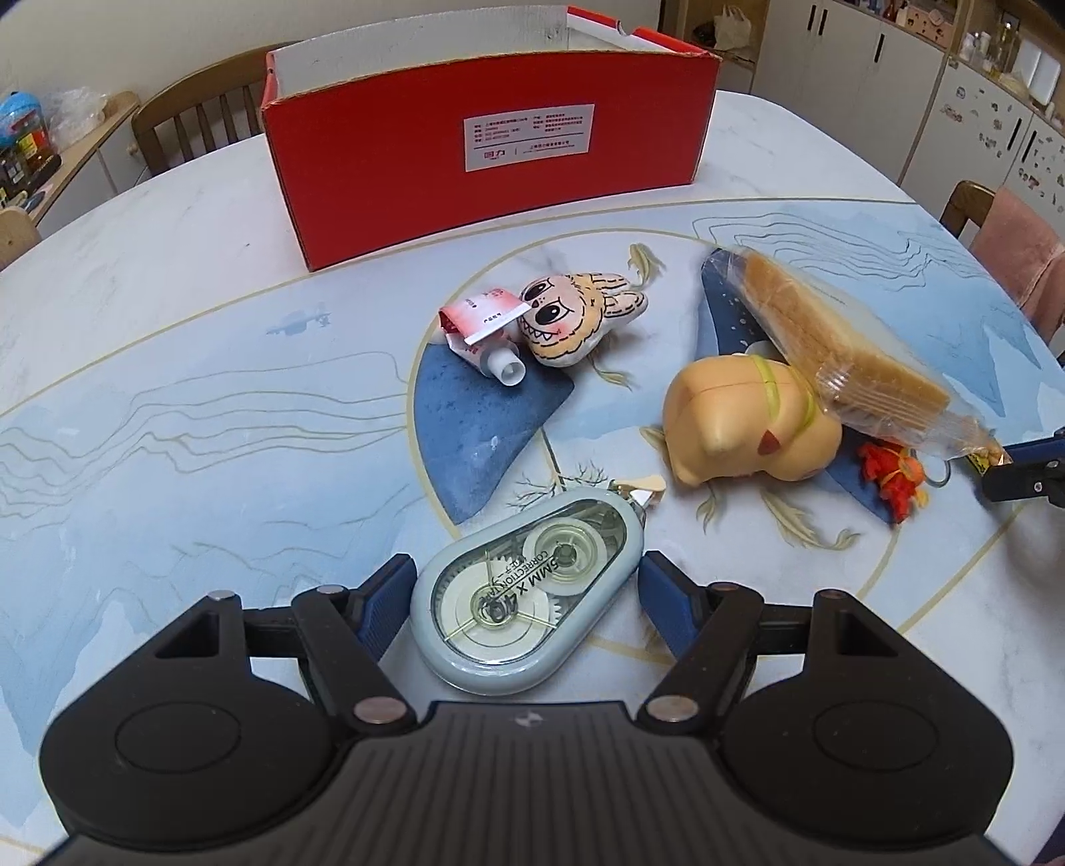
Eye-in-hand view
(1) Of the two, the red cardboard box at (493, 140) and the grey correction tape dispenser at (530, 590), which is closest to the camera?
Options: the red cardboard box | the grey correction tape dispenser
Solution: the grey correction tape dispenser
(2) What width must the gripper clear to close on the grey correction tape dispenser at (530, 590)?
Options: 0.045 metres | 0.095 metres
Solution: 0.045 metres
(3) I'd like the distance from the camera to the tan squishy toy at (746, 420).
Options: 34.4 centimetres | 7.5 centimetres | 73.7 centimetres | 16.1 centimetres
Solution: 16.1 centimetres
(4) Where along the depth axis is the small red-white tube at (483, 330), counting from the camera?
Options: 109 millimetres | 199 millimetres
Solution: 199 millimetres
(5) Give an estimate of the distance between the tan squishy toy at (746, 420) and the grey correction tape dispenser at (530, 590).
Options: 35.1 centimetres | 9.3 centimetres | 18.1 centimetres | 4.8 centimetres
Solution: 9.3 centimetres
